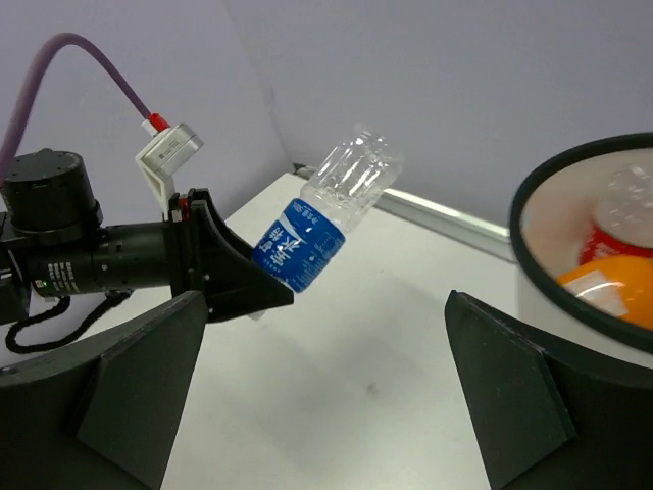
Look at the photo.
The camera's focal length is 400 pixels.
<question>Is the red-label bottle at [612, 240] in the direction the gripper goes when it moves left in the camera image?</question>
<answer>No</answer>
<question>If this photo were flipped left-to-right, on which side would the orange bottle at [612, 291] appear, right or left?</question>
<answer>Left</answer>
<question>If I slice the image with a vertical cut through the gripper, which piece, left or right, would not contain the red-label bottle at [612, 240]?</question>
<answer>Left</answer>
